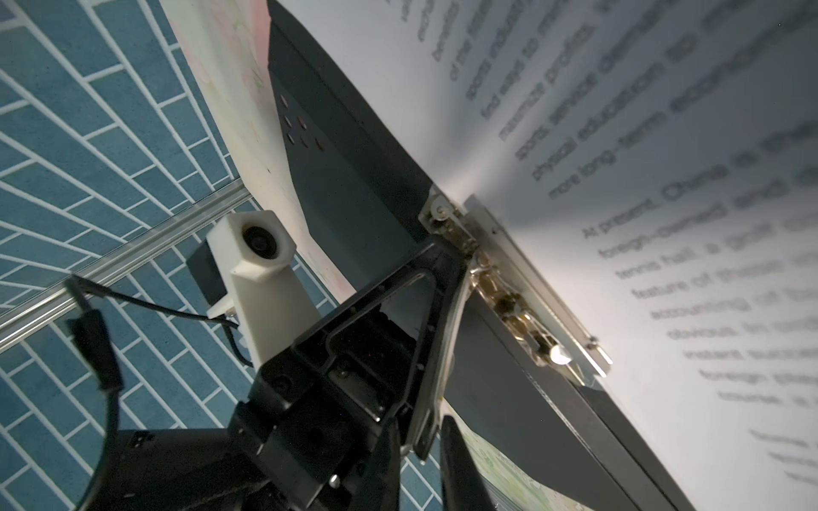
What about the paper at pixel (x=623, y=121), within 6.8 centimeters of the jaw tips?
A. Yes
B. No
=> B
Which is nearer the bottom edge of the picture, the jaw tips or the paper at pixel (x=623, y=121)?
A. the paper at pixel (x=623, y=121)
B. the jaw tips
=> B
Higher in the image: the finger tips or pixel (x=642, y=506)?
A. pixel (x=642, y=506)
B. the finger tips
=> B
